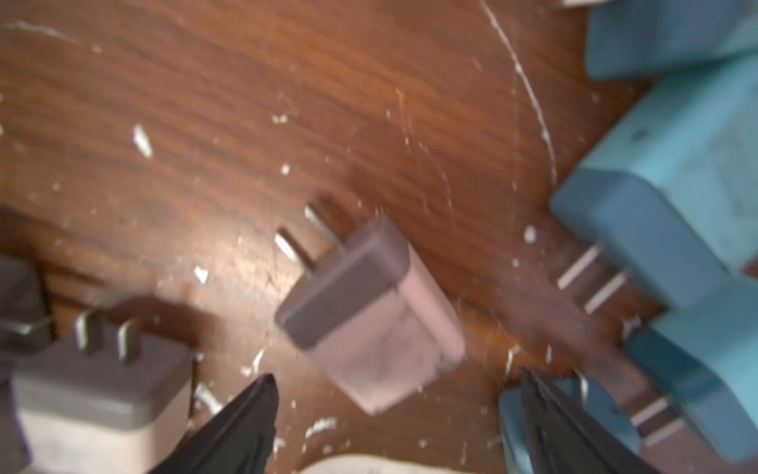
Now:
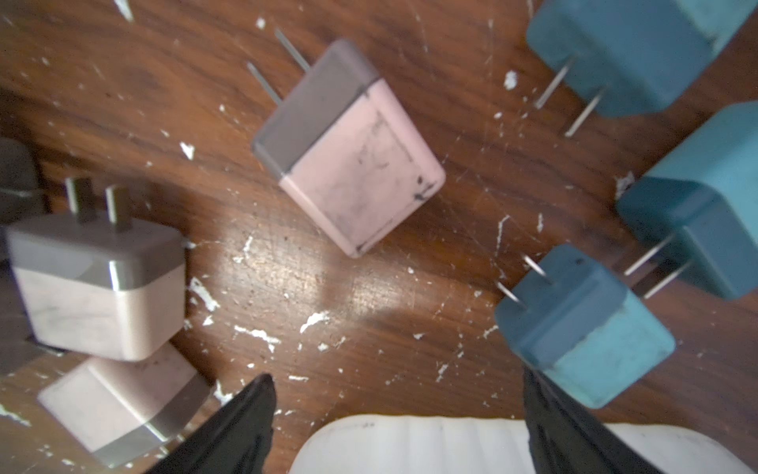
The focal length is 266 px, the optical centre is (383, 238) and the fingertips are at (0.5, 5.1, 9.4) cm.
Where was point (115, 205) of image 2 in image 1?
[126, 342]
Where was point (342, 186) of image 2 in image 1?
[365, 360]
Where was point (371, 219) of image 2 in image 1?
[391, 386]
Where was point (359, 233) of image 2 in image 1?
[379, 397]
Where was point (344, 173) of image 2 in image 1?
[368, 349]
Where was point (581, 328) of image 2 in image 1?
out of view
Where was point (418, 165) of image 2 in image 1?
[441, 344]
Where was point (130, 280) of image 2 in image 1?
[138, 420]
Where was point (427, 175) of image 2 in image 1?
[449, 351]
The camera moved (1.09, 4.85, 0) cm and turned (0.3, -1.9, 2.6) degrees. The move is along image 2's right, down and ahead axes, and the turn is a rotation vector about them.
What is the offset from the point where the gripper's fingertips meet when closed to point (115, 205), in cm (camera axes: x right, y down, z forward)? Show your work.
In image 1: (126, 342)
Lens distortion: small
With the camera's turn undone = (126, 342) rotated by (-0.3, 1.9, -2.6) degrees = (147, 351)
Shift in y = 351 - 205 = 146 px
Pixels from centre = 351 - 238 = 113 px
Depth = (focal length * move down - pixels from centre * move ahead) / shift = (266 * 4.85 - 113 * 0) / 146 = (1290.1 - 0) / 146 = 1290.1 / 146 = 8.8 cm
Right of the camera = (x - centre x) * depth / focal length = (115 - 383) * 8.8 / 266 = -8.9 cm
Down from the camera = (y - centre y) * depth / focal length = (205 - 238) * 8.8 / 266 = -1.1 cm
From the fingertips = (right, down, depth) - fingertips = (-8.9, -1.1, 8.8) - (0.5, 5.1, 9.4) = (-9.4, -6.2, -0.6) cm
Would closing now pinch that exact spot? no
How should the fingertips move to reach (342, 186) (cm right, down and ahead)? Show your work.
In image 1: (365, 360)
Lens distortion: small
With the camera's turn undone = (365, 360) rotated by (-0.3, 1.9, -2.6) degrees = (379, 362)
Shift in y = 362 - 186 = 176 px
Pixels from centre = 362 - 238 = 124 px
Depth = (focal length * move down - pixels from centre * move ahead) / shift = (266 * 4.85 - 124 * 0) / 176 = (1290.1 - 0) / 176 = 1290.1 / 176 = 7.3 cm
Right of the camera = (x - centre x) * depth / focal length = (342 - 383) * 7.3 / 266 = -1.1 cm
Down from the camera = (y - centre y) * depth / focal length = (186 - 238) * 7.3 / 266 = -1.4 cm
From the fingertips = (right, down, depth) - fingertips = (-1.1, -1.4, 7.3) - (0.5, 5.1, 9.4) = (-1.6, -6.5, -2.1) cm
Would closing now pinch that exact spot? no
